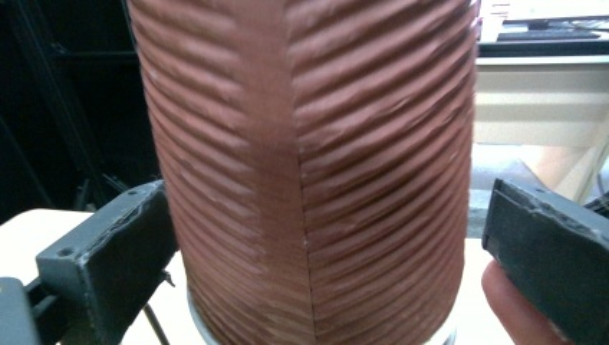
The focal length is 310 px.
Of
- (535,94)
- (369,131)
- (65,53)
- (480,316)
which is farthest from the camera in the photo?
(535,94)

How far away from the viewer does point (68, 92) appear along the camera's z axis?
3.721 feet

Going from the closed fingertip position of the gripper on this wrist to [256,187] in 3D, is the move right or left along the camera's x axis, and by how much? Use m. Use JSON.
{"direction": "left", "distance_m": 0.017}

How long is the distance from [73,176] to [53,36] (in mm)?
532

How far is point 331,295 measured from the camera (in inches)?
2.54

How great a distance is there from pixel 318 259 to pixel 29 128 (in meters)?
1.428

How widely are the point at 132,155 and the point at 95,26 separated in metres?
0.491

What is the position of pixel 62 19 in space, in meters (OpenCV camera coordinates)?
(-0.814, -0.515, 1.046)

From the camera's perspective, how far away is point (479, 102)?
4.366 ft

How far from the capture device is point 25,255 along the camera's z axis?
43.0 cm

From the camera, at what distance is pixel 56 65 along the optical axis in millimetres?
1086

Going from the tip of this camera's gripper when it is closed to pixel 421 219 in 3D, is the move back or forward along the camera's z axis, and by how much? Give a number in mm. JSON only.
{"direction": "back", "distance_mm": 48}

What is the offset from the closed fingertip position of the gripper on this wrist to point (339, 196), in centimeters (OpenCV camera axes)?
(-0.2, -0.2, -5.6)

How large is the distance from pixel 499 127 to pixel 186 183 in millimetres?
1586

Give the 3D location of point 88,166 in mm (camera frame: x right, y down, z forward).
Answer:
(-879, -25, 1266)

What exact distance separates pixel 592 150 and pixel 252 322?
5.866ft

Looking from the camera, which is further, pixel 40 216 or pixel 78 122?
pixel 78 122

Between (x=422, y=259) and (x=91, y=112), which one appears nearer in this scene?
(x=422, y=259)

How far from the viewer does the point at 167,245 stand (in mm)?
83

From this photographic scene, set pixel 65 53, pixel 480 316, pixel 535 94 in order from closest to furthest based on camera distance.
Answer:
pixel 480 316 < pixel 65 53 < pixel 535 94

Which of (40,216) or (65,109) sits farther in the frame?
(65,109)

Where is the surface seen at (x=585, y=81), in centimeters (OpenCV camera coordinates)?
(110.2, -35.6, 121.4)

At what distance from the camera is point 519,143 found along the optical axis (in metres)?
1.385

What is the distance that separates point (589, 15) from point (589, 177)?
2.369 feet

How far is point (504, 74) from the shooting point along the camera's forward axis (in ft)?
4.116

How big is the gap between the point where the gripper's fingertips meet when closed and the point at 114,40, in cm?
124.6

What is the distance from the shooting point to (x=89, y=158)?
4.113ft
